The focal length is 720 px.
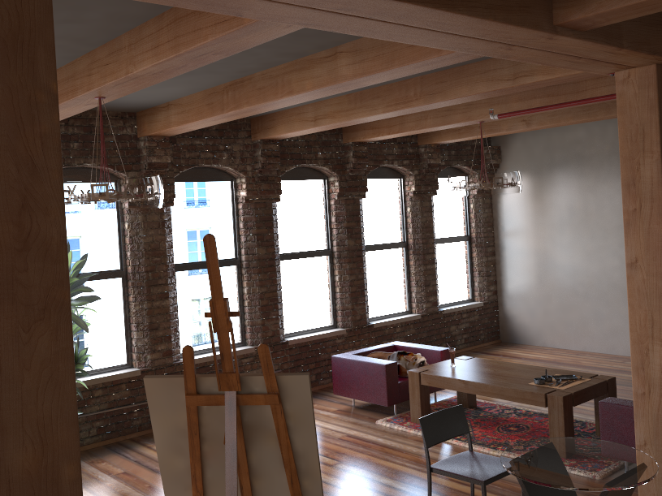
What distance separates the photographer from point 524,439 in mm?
6740

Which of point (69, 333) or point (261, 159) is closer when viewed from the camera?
point (69, 333)

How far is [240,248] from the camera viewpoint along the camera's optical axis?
8.57m

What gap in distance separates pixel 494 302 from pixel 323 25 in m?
8.88

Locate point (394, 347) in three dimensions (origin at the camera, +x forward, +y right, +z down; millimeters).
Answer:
(8667, 754, 1190)

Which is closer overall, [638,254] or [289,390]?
[289,390]

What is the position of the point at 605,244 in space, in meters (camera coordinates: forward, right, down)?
(10.24, 3.86, -0.05)

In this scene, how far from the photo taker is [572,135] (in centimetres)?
1049

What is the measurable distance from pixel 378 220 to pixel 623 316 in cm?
364

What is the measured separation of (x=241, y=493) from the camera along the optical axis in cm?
306

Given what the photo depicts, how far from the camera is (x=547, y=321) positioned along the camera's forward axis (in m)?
11.0

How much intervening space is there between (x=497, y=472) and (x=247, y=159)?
528 centimetres

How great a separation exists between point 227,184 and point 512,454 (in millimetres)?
5549

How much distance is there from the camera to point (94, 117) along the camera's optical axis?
7.18 m

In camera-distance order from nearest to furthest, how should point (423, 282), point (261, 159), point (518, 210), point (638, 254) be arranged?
point (638, 254) → point (261, 159) → point (423, 282) → point (518, 210)

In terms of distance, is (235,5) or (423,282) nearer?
(235,5)

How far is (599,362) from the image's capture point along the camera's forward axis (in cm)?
985

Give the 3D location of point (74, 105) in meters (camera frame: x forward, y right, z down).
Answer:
(5.30, -1.92, -1.07)

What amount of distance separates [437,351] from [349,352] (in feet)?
3.26

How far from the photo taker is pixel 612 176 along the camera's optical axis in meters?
10.1

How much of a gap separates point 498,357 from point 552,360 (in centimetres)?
76

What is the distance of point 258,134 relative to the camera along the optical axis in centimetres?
834

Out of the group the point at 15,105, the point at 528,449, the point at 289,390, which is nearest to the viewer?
the point at 15,105
